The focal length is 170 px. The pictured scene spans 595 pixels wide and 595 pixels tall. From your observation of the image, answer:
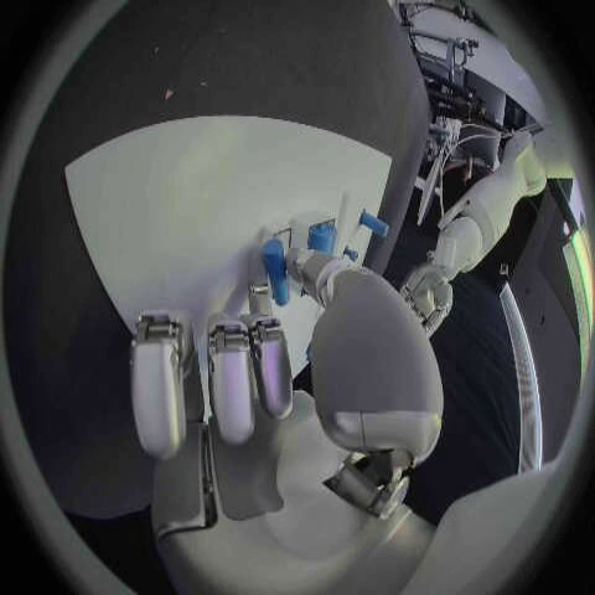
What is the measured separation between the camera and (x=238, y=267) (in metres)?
0.130

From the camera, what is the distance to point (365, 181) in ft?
0.683

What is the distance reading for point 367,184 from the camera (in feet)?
0.709

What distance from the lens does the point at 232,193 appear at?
99 mm

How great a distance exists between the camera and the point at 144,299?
0.081 meters

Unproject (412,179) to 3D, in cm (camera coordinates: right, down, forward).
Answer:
(40.2, -32.0, 43.2)

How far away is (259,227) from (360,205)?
17.3 cm

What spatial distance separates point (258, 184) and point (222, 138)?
37 millimetres

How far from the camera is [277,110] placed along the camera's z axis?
0.089 metres

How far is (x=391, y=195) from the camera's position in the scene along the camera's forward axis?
0.330 metres

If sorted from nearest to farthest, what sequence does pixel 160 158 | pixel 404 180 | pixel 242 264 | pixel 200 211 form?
pixel 160 158, pixel 200 211, pixel 242 264, pixel 404 180

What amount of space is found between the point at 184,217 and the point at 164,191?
18mm

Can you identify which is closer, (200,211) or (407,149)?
(200,211)

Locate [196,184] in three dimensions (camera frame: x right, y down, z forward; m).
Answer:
(-0.056, -0.052, 0.079)

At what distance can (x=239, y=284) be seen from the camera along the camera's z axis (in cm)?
13.9

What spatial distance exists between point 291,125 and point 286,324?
7.26 inches

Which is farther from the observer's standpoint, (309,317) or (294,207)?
(309,317)

